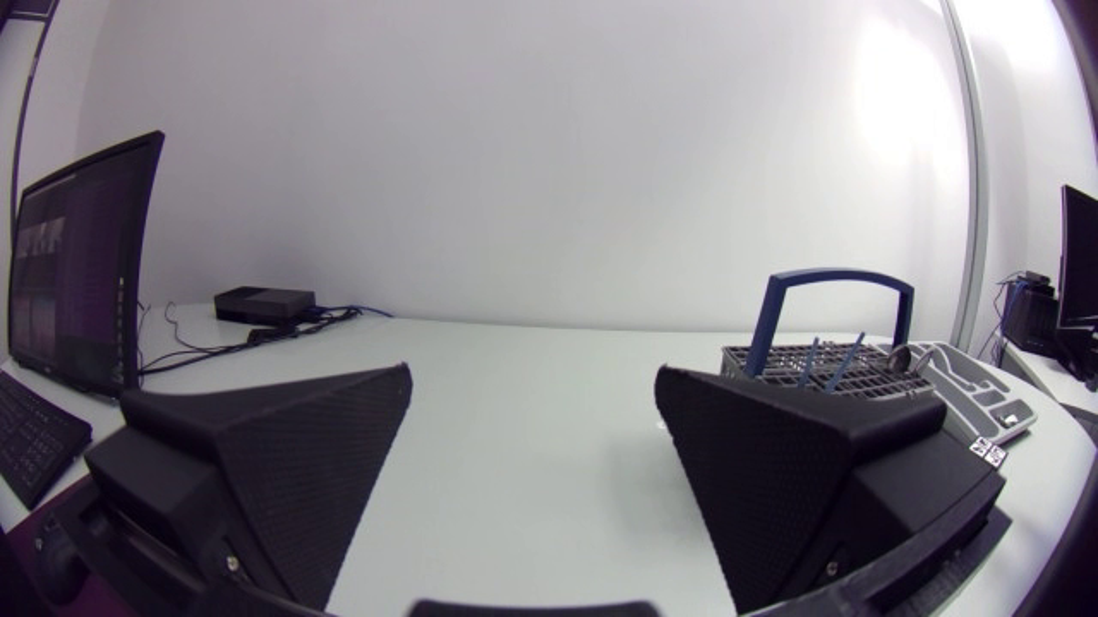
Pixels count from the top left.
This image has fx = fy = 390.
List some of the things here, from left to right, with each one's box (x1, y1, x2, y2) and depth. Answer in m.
black cable: [139, 303, 362, 377]; 0.747 m
black electronic box: [214, 286, 316, 326]; 0.672 m

